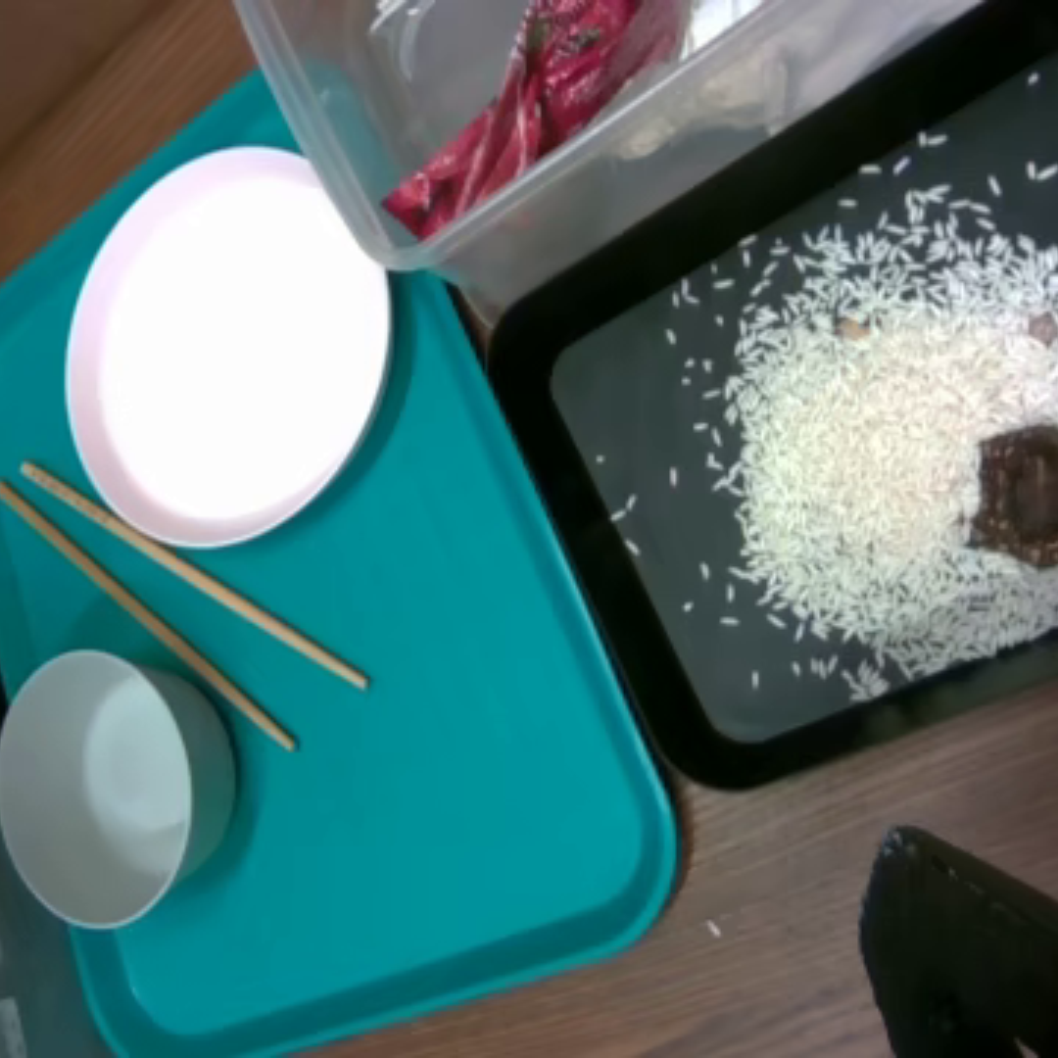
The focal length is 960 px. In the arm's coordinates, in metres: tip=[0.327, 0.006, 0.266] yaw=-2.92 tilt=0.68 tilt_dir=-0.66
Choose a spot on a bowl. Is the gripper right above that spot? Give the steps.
Bowl: at (113, 765)
Going straight down, the gripper lands at: (757, 683)
Gap right in the picture ≈ -0.300 m
Gap up in the picture ≈ -0.054 m
Picture right, in the arm's axes = (cos(yaw), sin(yaw)) = (cos(-2.92), sin(-2.92)) = (-0.976, -0.220)
Picture up, in the arm's axes = (-sin(yaw), cos(yaw)) = (0.220, -0.976)
Move = gap right · picture right + gap up · picture up = -0.300 · (-0.976, -0.220) + (-0.054) · (0.220, -0.976) = (0.281, 0.119) m
Target = tip + move = (0.327, 0.006) + (0.281, 0.119) = (0.608, 0.125) m
Distance to move = √(0.281² + 0.119²) = 0.305 m
Lined up (within 0.02 m)? 0.305 ≥ 0.02, so no
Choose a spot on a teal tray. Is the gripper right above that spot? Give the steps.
Teal tray: at (442, 865)
Going straight down, the gripper lands at: (757, 683)
Gap right in the picture ≈ -0.124 m
Gap up in the picture ≈ -0.080 m
Picture right, in the arm's axes = (cos(yaw), sin(yaw)) = (cos(-2.92), sin(-2.92)) = (-0.976, -0.220)
Picture up, in the arm's axes = (-sin(yaw), cos(yaw)) = (0.220, -0.976)
Move = gap right · picture right + gap up · picture up = -0.124 · (-0.976, -0.220) + (-0.080) · (0.220, -0.976) = (0.103, 0.105) m
Target = tip + move = (0.327, 0.006) + (0.103, 0.105) = (0.430, 0.111) m
Distance to move = √(0.103² + 0.105²) = 0.147 m
Lined up (within 0.02 m)? 0.147 ≥ 0.02, so no
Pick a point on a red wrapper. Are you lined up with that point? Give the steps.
Red wrapper: at (571, 83)
Going straight down, the gripper lands at: (757, 683)
Gap right in the picture ≈ -0.048 m
Gap up in the picture ≈ 0.201 m
Picture right, in the arm's axes = (cos(yaw), sin(yaw)) = (cos(-2.92), sin(-2.92)) = (-0.976, -0.220)
Picture up, in the arm's axes = (-sin(yaw), cos(yaw)) = (0.220, -0.976)
Move = gap right · picture right + gap up · picture up = -0.048 · (-0.976, -0.220) + 0.201 · (0.220, -0.976) = (0.091, -0.186) m
Target = tip + move = (0.327, 0.006) + (0.091, -0.186) = (0.418, -0.180) m
Distance to move = √(0.091² + (-0.186)²) = 0.207 m
Lined up (within 0.02 m)? 0.207 ≥ 0.02, so no
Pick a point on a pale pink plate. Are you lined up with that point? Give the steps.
Pale pink plate: at (230, 318)
Going straight down, the gripper lands at: (757, 683)
Gap right in the picture ≈ -0.235 m
Gap up in the picture ≈ 0.162 m
Picture right, in the arm's axes = (cos(yaw), sin(yaw)) = (cos(-2.92), sin(-2.92)) = (-0.976, -0.220)
Picture up, in the arm's axes = (-sin(yaw), cos(yaw)) = (0.220, -0.976)
Move = gap right · picture right + gap up · picture up = -0.235 · (-0.976, -0.220) + 0.162 · (0.220, -0.976) = (0.265, -0.106) m
Target = tip + move = (0.327, 0.006) + (0.265, -0.106) = (0.592, -0.100) m
Distance to move = √(0.265² + (-0.106)²) = 0.285 m
Lined up (within 0.02 m)? 0.285 ≥ 0.02, so no
